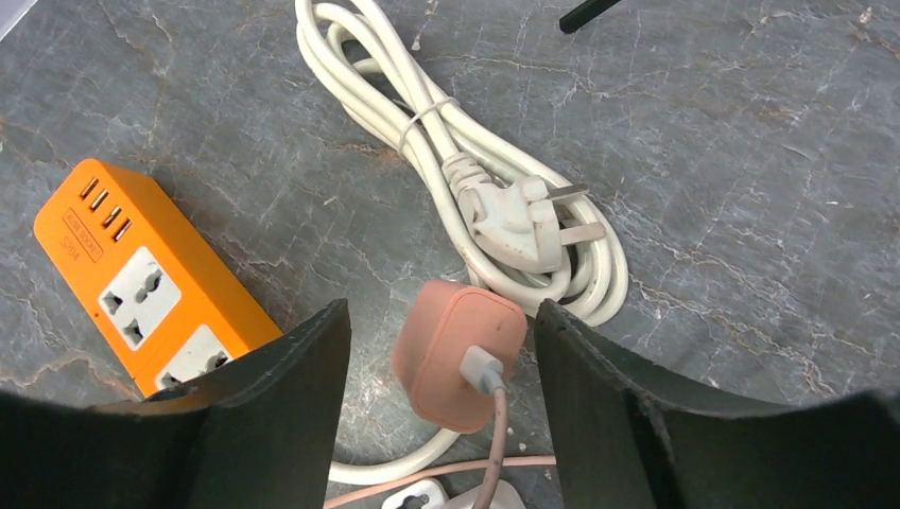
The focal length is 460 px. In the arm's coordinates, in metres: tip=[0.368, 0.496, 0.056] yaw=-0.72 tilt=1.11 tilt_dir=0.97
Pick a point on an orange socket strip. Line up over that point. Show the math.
Orange socket strip: pixel (179, 318)
Where the gripper would land: (442, 307)
Gap right in the picture ≈ -0.116 m
Gap up in the picture ≈ 0.000 m
Picture right, in the arm's axes = (cos(yaw), sin(yaw)) = (cos(-0.72), sin(-0.72)) = (0.752, -0.659)
Picture up, in the arm's axes = (-sin(yaw), cos(yaw)) = (0.659, 0.752)
Move = gap right · picture right + gap up · picture up = -0.116 · (0.752, -0.659) + 0.000 · (0.659, 0.752) = (-0.087, 0.076) m
Target = tip + move = (0.368, 0.496) + (-0.087, 0.076) = (0.281, 0.572) m
Distance to move = √((-0.087)² + 0.076²) = 0.116 m
Lined up already (within 0.02 m)? 0.116 ≥ 0.02, so no
